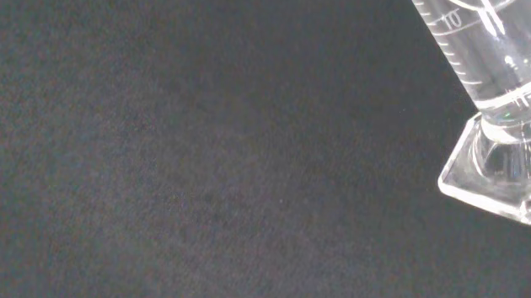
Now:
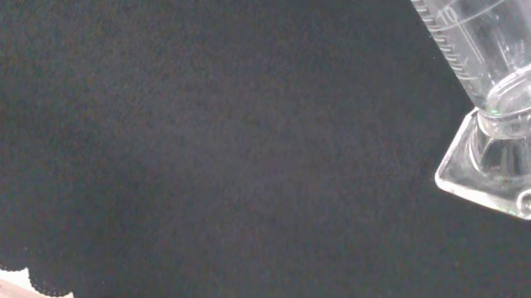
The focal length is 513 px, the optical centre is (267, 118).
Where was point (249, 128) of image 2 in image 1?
[273, 256]
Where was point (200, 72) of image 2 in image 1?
[223, 182]
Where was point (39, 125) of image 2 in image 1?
[40, 225]
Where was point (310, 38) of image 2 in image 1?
[352, 154]
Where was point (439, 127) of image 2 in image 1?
[515, 286]
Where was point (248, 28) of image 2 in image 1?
[281, 136]
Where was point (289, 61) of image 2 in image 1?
[326, 178]
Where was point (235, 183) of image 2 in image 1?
out of view
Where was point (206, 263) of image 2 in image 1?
out of view
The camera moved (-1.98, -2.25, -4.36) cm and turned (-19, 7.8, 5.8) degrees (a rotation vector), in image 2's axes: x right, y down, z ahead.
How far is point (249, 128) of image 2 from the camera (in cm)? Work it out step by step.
In image 1: (273, 256)
Lens distortion: small
Without the rotation = (273, 256) rotated by (19, -7.8, -5.8) degrees = (208, 85)
Shift in y = 85 − 128 = -43 px
Pixels from centre = 85 − 118 = -33 px
Depth = (focal length × move down − pixels from centre × move ahead) ÷ shift = (513 × (-2.25) − (-33) × (-4.36)) ÷ (-43) = (-1154.25 − 143.88) ÷ (-43) = -1298.13 ÷ (-43) = 30.2 cm
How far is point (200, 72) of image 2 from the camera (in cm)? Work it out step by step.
In image 1: (223, 182)
Lens distortion: small
Without the rotation = (223, 182) rotated by (19, -7.8, -5.8) degrees = (148, 18)
Shift in y = 18 − 72 = -54 px
Pixels from centre = 18 − 118 = -100 px
Depth = (focal length × move down − pixels from centre × move ahead) ÷ shift = (513 × (-2.25) − (-100) × (-4.36)) ÷ (-54) = (-1154.25 − 436) ÷ (-54) = -1590.25 ÷ (-54) = 29.4 cm
